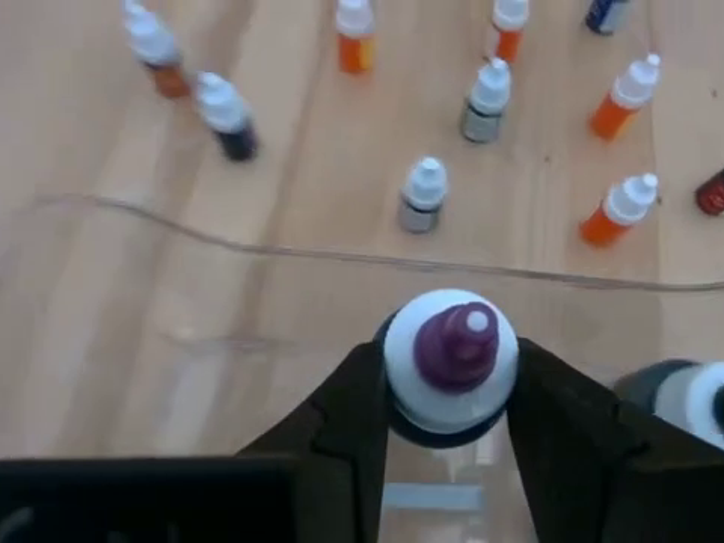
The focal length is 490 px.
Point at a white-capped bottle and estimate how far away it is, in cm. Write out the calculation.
Position in the image: (489, 98)
Edge pixels: (469, 95), (505, 106)
Span in pixels = √((505 − 469)² + (106 − 95)²) = 38 px
Real span ≈ 1.8 cm
Depth = focal length × real span / span in pixels = 490 × 1.8 / 38 = 23.2 cm
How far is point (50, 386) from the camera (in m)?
0.20
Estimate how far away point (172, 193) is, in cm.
23.4
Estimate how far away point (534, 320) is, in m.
0.22
